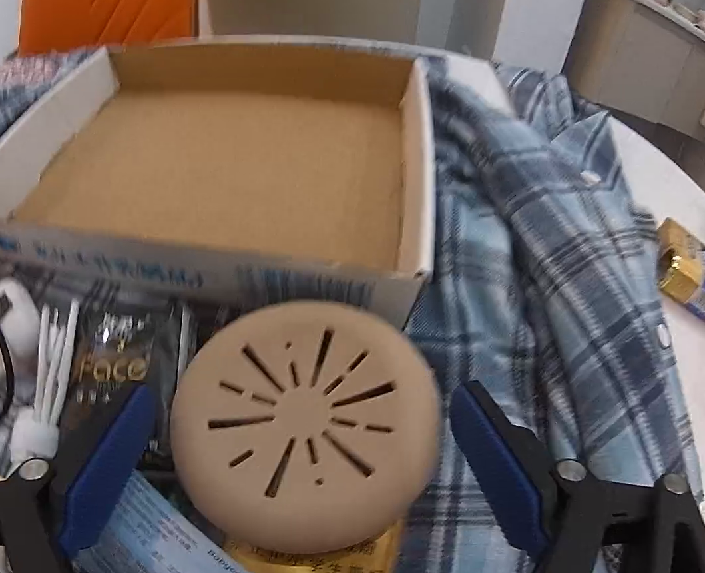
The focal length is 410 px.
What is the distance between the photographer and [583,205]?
188 millimetres

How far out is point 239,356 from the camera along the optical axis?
0.12 m

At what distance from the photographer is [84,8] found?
0.36 meters

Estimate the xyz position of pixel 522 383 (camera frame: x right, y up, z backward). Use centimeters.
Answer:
(7.1, -4.0, -15.5)

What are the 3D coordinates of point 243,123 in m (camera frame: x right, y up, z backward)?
(-0.068, 0.104, -0.240)

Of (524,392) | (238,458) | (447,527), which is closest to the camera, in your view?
(238,458)

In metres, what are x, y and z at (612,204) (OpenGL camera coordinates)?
(0.151, 0.045, -0.197)

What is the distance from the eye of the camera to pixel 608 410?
0.13 metres

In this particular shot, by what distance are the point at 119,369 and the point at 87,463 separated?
64 millimetres

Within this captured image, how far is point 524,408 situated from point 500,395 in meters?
0.01

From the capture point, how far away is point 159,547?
0.266ft

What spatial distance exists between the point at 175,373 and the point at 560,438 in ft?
0.47

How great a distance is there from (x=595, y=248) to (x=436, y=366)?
9.1 cm

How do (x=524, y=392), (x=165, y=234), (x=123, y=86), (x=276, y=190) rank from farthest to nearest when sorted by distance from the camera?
1. (x=123, y=86)
2. (x=276, y=190)
3. (x=165, y=234)
4. (x=524, y=392)

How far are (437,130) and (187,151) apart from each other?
15.4cm

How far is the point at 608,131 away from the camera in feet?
0.84

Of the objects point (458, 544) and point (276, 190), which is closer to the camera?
point (458, 544)

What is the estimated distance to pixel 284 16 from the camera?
812 millimetres

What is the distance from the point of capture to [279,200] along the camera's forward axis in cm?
20.5

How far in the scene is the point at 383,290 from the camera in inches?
5.51

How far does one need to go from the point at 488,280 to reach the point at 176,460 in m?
0.14

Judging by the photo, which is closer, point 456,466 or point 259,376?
point 259,376

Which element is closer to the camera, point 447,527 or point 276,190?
point 447,527
